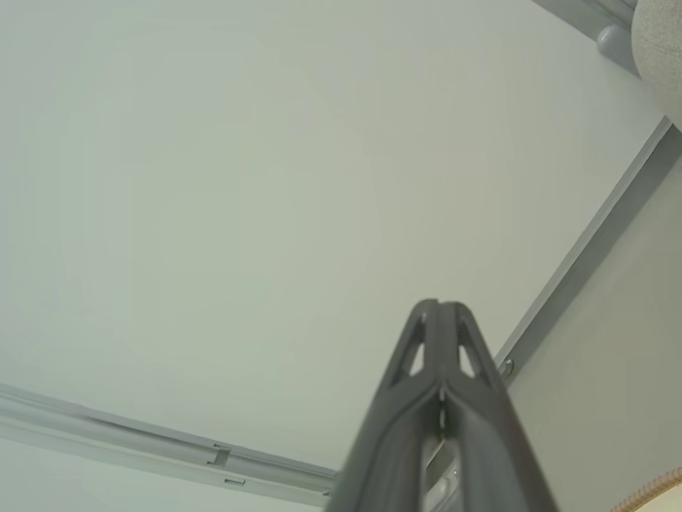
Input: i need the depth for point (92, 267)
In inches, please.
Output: 30.7 inches from the camera.
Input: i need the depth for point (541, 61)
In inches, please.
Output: 23.6 inches from the camera.
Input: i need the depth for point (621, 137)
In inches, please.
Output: 24.8 inches from the camera.
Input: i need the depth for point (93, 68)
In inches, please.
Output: 26.5 inches from the camera.
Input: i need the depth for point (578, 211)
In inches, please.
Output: 27.3 inches from the camera.
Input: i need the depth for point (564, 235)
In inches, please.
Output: 28.2 inches from the camera.
